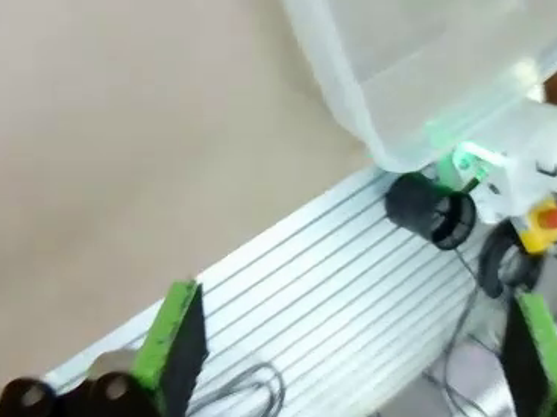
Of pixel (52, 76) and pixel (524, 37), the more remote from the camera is pixel (524, 37).
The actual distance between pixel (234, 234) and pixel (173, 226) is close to 59 millimeters.
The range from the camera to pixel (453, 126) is 528 millimeters.
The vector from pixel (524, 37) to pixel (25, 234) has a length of 562 millimeters.
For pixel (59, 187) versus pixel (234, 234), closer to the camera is pixel (59, 187).
